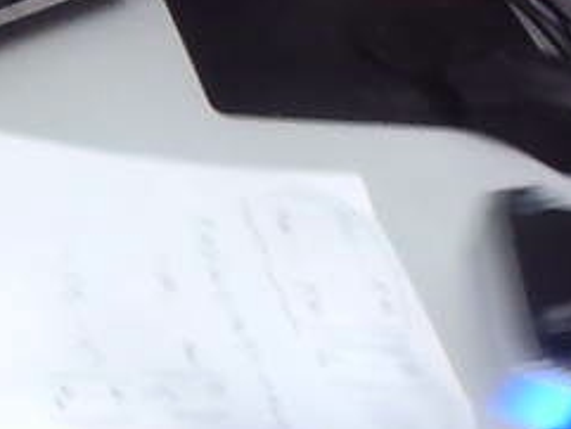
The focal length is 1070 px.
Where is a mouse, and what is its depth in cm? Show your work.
Location: (531, 100)
Edge pixels: (521, 148), (562, 60)
Apparent size = √((562 − 521)² + (148 − 60)²) = 97 px
True size ≈ 5.2 cm
Distance = focal length × true size / apparent size = 1070 × 5.2 / 97 = 57.4 cm
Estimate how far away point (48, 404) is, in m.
0.394
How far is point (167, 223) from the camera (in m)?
0.478
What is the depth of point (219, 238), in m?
0.483
